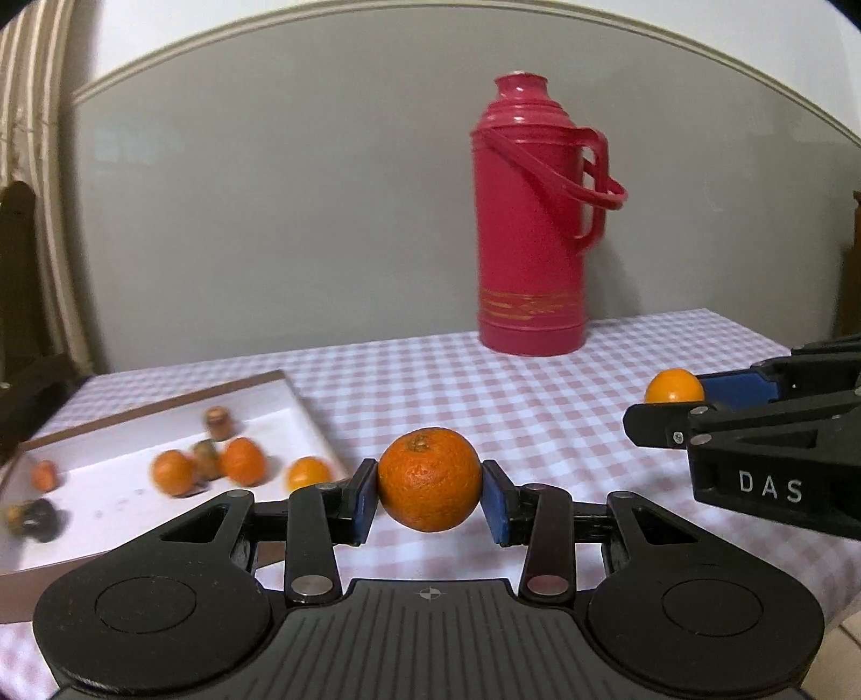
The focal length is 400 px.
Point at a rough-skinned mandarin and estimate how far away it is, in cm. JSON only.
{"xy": [429, 478], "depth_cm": 13.1}
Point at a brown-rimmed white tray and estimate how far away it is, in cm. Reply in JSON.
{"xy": [302, 412], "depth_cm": 32.5}
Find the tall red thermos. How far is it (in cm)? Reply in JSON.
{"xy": [533, 221], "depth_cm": 44.0}
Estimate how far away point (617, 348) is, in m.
0.506
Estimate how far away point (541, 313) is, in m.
0.483
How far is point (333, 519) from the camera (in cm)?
10.1
